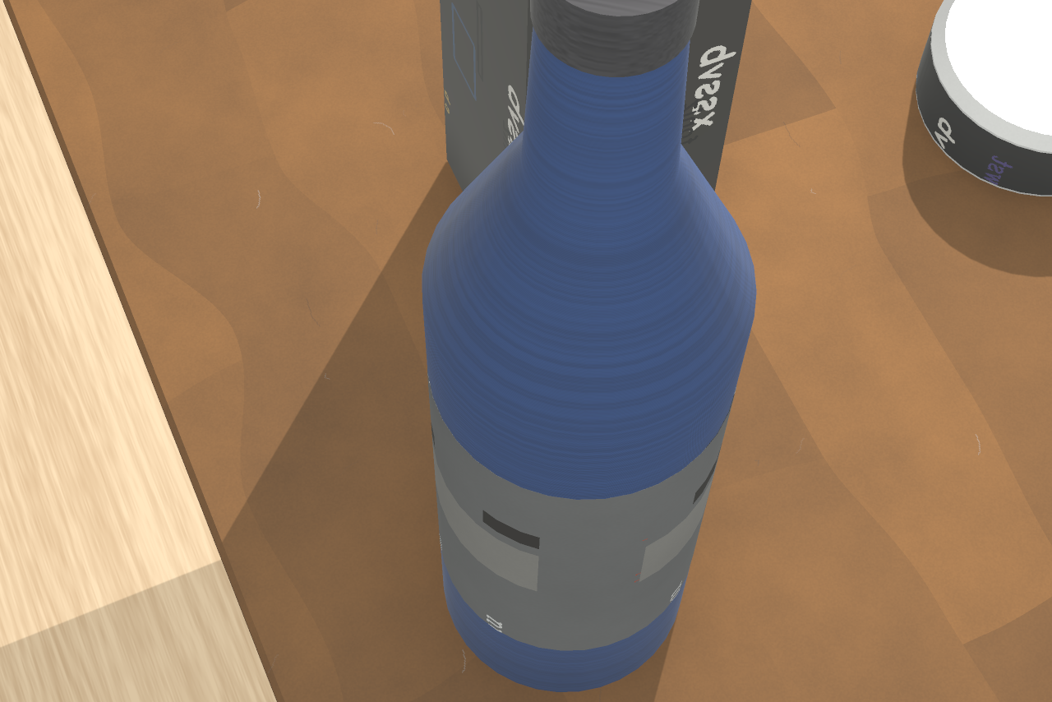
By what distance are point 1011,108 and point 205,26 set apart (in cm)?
29.3

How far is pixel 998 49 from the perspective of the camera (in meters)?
0.633

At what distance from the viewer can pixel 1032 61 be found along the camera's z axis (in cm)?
63.1

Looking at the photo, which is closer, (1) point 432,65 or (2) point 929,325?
(2) point 929,325

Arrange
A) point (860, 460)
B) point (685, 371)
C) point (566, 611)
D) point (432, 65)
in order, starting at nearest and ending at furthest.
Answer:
point (685, 371) → point (566, 611) → point (860, 460) → point (432, 65)

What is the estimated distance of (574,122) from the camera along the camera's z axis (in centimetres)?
33.4

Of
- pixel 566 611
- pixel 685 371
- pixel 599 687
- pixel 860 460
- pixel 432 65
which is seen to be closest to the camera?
pixel 685 371

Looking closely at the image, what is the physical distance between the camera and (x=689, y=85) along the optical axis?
543 millimetres

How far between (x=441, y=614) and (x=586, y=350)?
21.1 centimetres

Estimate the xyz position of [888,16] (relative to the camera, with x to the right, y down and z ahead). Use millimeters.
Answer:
(136, -126, 683)

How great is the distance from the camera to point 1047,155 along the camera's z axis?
620 millimetres

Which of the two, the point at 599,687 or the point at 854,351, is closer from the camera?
the point at 599,687

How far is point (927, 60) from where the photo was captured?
64.4 cm

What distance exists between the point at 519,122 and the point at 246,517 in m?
0.159

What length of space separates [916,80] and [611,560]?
0.277 metres

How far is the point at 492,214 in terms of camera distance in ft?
1.241

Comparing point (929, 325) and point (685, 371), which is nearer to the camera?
point (685, 371)

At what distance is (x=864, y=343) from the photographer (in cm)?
61.8

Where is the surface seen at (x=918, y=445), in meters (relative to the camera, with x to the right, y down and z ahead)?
(0.130, 0.031, 0.600)

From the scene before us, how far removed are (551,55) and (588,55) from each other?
1.1 cm

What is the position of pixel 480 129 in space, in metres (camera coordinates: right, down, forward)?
(-0.015, -0.071, 0.581)

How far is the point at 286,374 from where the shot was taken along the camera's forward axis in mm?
609

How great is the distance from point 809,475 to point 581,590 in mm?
140
